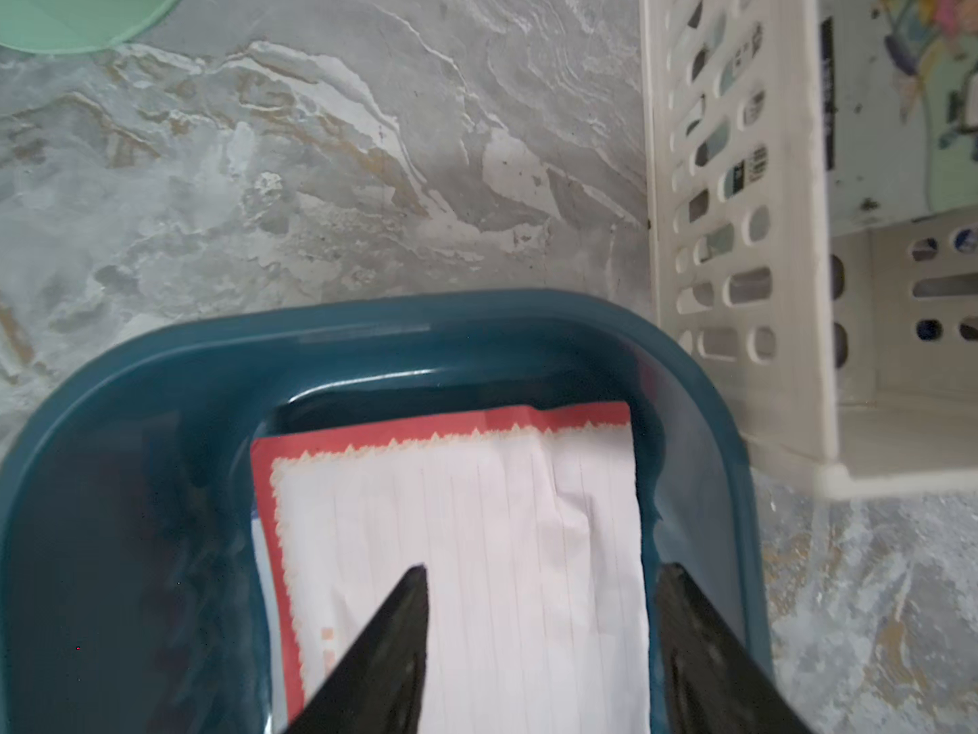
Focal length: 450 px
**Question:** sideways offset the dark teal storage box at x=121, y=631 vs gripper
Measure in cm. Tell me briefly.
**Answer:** 10.8 centimeters left, roughly.

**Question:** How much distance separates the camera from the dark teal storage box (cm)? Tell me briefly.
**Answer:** The depth is 11.4 centimeters.

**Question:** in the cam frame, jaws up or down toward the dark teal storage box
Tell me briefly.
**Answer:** Down, in the image.

